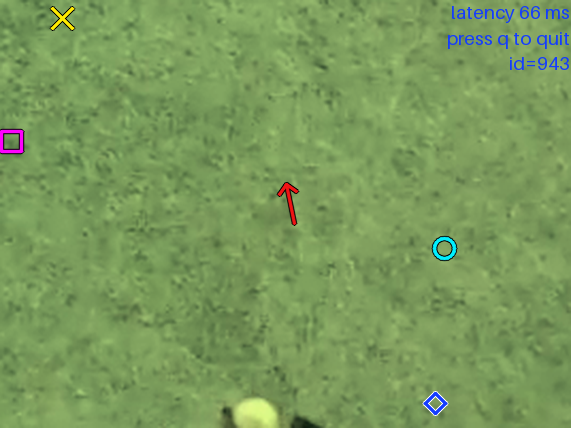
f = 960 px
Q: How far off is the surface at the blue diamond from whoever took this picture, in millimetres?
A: 208 mm.
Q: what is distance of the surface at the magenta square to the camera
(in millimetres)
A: 214 mm.
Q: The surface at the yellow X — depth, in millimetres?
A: 233 mm.
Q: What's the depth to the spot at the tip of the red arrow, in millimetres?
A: 226 mm.
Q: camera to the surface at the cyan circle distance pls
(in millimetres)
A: 229 mm.
